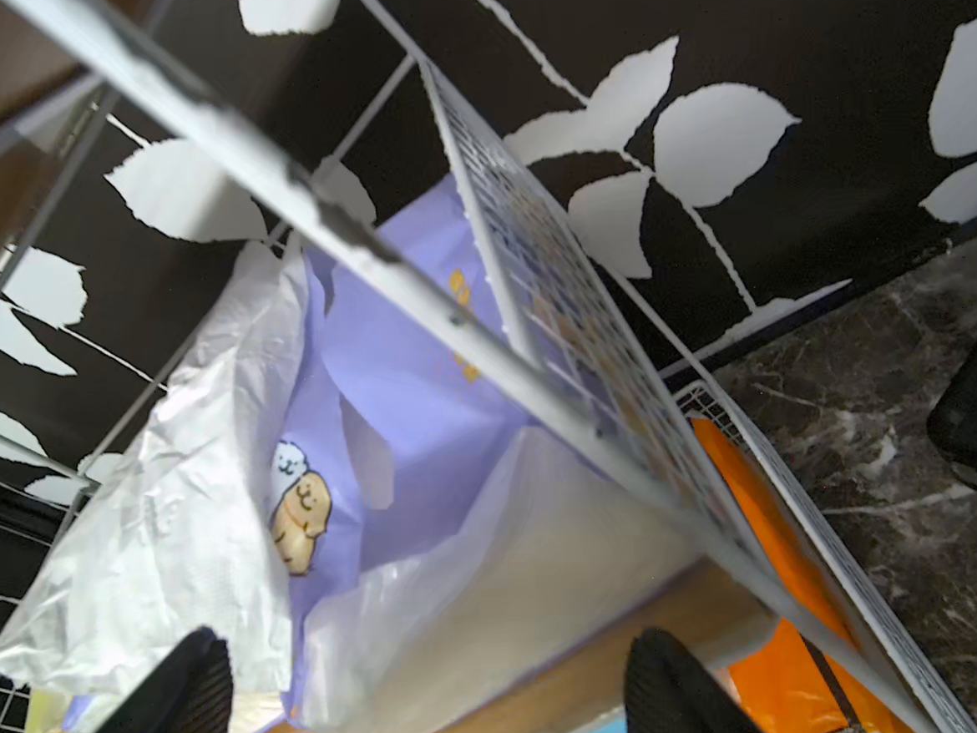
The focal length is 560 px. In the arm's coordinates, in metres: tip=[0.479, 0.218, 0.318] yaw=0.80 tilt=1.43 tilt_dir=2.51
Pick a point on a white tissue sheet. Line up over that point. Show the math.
White tissue sheet: at (163, 563)
Going straight down, the gripper lands at: (587, 728)
Offset right in the image ≈ -0.055 m
Offset up in the image ≈ 0.027 m
Image right, in the arm's axes = (cos(yaw), sin(yaw)) = (cos(0.80), sin(0.80)) = (0.697, 0.717)
Image up, in the arm's axes = (-sin(yaw), cos(yaw)) = (-0.717, 0.697)
Move = offset right · image right + offset up · image up = -0.055 · (0.697, 0.717) + 0.027 · (-0.717, 0.697) = (-0.058, -0.021) m
New position = tip + move = (0.479, 0.218) + (-0.058, -0.021) = (0.421, 0.197) m
Distance to move = √((-0.058)² + (-0.021)²) = 0.062 m
Lined up to begin with (within 0.02 m)? 0.062 ≥ 0.02, so no
